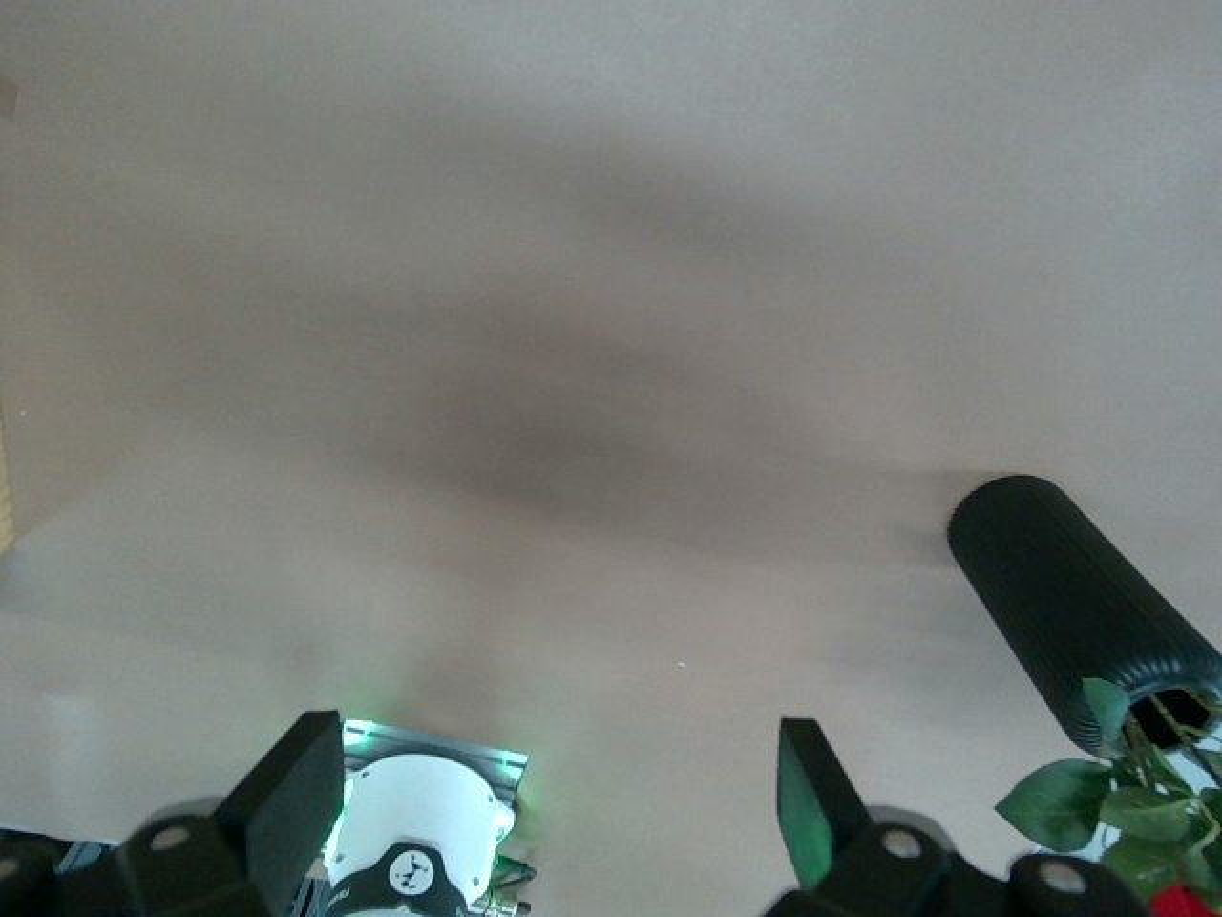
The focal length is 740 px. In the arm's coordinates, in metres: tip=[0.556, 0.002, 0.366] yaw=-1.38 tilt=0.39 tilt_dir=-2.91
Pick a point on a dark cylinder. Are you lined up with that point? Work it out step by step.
Dark cylinder: at (1075, 610)
Where the gripper would land: (583, 284)
Error right in the image ≈ 0.295 m
Error up in the image ≈ -0.162 m
Image right, in the arm's axes = (cos(yaw), sin(yaw)) = (cos(-1.38), sin(-1.38)) = (0.190, -0.982)
Image up, in the arm's axes = (-sin(yaw), cos(yaw)) = (0.982, 0.190)
Move = error right × image right + error up × image up = 0.295 × (0.190, -0.982) + (-0.162) × (0.982, 0.190) = (-0.103, -0.320) m
New position = tip + move = (0.556, 0.002) + (-0.103, -0.320) = (0.453, -0.318) m
Distance to move = √((-0.103)² + (-0.320)²) = 0.336 m
Lined up (within 0.02 m)? 0.336 ≥ 0.02, so no
